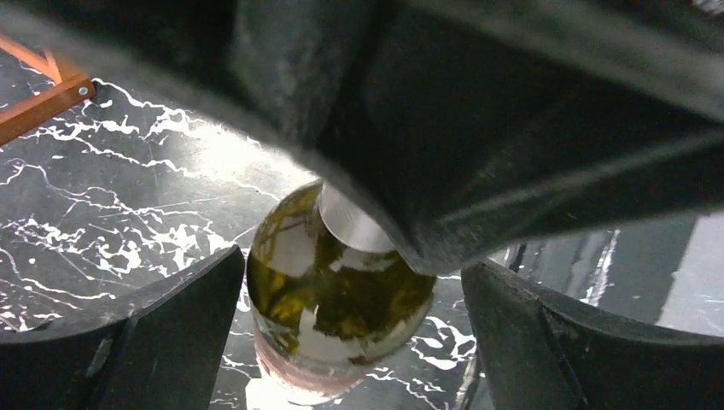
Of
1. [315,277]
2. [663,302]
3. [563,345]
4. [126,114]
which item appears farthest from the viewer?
[126,114]

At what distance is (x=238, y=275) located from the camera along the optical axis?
144 millimetres

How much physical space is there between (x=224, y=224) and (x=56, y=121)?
0.18 metres

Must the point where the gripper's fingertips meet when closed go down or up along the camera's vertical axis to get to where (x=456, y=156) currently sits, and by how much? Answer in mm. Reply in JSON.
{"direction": "up", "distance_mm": 25}

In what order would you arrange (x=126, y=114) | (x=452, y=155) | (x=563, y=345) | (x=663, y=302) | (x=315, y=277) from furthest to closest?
(x=126, y=114) > (x=663, y=302) > (x=315, y=277) > (x=563, y=345) > (x=452, y=155)

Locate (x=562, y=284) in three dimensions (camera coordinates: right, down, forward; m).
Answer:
(0.172, 0.063, 0.305)

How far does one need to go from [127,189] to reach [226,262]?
0.26 m

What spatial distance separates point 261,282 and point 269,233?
0.02m

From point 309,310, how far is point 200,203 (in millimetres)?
251

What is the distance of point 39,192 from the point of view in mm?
341

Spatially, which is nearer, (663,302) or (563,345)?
(563,345)

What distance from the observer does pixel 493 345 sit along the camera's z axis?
0.369ft

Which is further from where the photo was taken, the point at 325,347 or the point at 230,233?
the point at 230,233

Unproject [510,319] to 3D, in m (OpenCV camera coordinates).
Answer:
(0.042, 0.030, 0.098)

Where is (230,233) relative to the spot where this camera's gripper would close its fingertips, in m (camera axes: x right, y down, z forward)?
(-0.108, 0.004, 0.177)

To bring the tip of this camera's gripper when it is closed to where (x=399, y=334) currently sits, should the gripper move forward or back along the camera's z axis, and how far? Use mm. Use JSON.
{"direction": "back", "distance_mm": 32}

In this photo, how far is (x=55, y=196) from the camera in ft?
1.11

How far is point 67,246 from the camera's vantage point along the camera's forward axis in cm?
34.2

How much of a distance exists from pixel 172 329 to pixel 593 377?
9.4 centimetres

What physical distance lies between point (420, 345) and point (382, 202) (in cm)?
28.7

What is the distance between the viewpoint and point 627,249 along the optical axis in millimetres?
295

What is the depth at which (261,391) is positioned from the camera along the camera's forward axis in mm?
320

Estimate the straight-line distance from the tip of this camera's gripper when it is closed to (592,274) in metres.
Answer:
0.25

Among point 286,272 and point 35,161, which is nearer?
point 286,272

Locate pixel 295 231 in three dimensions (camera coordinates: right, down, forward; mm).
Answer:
(-19, 7, 115)

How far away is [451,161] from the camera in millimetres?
54

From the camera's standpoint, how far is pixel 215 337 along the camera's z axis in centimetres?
12.1
